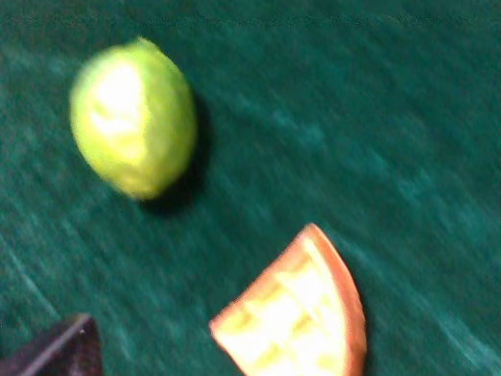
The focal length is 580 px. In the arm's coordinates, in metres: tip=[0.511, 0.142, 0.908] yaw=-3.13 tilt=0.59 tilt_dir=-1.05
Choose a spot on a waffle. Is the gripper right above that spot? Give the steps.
Waffle: pixel (293, 332)
Spot straight below the gripper: (429, 299)
Error right in the image ≈ -0.069 m
Error up in the image ≈ -0.017 m
Image right, in the arm's axes = (cos(yaw), sin(yaw)) = (cos(-3.13), sin(-3.13)) = (-1.000, -0.012)
Image up, in the arm's axes = (-sin(yaw), cos(yaw)) = (0.012, -1.000)
Move = error right · image right + error up · image up = -0.069 · (-1.000, -0.012) + (-0.017) · (0.012, -1.000) = (0.069, 0.018) m
Goal = tip + move = (0.511, 0.142) + (0.069, 0.018) = (0.580, 0.160) m
Distance to move = √(0.069² + 0.018²) = 0.071 m
Lined up (within 0.02 m)? 0.071 ≥ 0.02, so no
